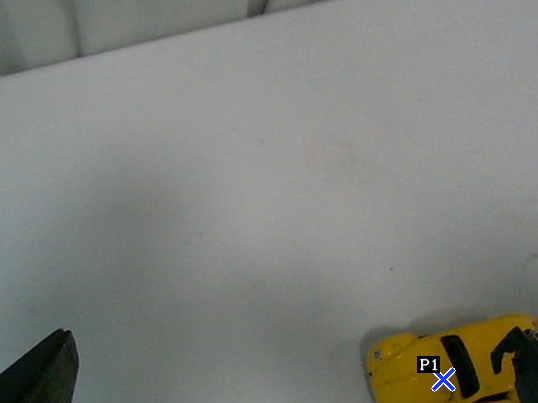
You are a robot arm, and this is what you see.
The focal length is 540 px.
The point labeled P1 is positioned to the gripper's right.
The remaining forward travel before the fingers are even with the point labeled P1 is 11 cm.
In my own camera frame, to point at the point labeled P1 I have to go down.
